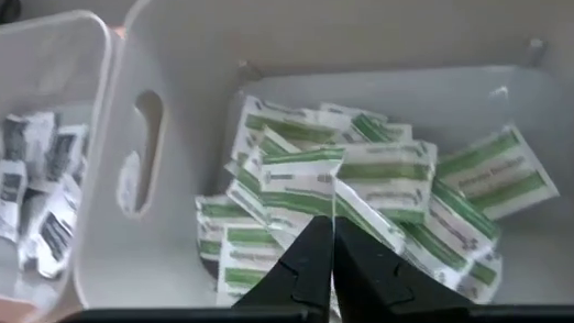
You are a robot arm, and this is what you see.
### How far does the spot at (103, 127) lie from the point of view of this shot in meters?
0.148

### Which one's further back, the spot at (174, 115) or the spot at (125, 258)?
spot at (174, 115)

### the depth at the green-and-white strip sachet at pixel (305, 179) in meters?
0.160

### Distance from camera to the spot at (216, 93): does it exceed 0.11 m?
Yes.

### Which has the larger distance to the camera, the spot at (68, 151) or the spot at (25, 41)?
spot at (68, 151)

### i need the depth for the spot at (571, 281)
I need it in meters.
0.134

